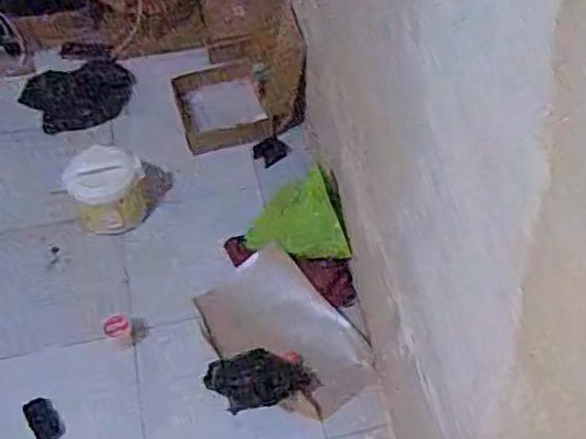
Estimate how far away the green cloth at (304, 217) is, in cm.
177.7
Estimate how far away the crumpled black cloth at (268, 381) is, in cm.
168.3
